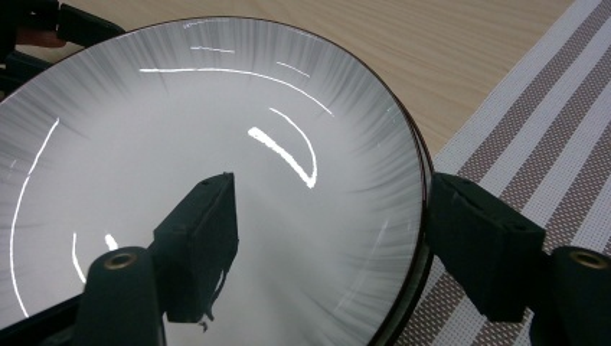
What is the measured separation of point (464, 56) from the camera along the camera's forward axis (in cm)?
21.4

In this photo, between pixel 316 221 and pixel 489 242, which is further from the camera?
pixel 316 221

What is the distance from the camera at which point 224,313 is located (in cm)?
12.4

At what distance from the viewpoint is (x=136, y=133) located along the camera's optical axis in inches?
7.00

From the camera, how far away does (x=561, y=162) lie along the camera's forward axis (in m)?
0.16

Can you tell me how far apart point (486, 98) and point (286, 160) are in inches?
5.14

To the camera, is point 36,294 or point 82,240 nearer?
point 36,294

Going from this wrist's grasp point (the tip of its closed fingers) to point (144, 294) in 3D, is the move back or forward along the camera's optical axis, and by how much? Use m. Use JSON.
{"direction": "back", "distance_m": 0.061}

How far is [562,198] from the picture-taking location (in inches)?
6.03

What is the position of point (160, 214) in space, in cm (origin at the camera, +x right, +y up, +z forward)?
(-7.5, -2.2, 16.3)

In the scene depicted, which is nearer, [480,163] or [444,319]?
[444,319]

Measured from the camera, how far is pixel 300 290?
4.77 inches

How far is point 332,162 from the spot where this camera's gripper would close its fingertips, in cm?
4.3

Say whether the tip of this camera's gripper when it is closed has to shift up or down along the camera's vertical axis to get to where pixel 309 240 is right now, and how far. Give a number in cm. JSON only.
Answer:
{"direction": "down", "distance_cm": 2.2}

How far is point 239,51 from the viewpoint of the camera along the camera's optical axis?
17.5 cm

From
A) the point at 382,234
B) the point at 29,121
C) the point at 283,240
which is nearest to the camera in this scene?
the point at 382,234

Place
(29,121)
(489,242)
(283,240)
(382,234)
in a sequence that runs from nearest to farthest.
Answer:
(489,242)
(382,234)
(283,240)
(29,121)

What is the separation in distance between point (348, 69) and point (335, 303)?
104mm

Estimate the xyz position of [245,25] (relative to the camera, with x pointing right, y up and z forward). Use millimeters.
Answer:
(-32, 80, 169)

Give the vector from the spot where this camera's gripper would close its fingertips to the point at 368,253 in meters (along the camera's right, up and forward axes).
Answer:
(0.014, -0.022, 0.000)

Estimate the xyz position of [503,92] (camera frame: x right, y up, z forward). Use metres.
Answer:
(0.124, 0.050, 0.193)

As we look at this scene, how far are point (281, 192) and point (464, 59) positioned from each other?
159 mm

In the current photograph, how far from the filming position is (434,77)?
20.5 cm

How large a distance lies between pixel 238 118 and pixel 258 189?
45 mm

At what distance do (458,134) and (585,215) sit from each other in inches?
2.72

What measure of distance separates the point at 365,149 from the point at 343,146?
1.4cm

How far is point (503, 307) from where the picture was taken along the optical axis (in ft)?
0.21
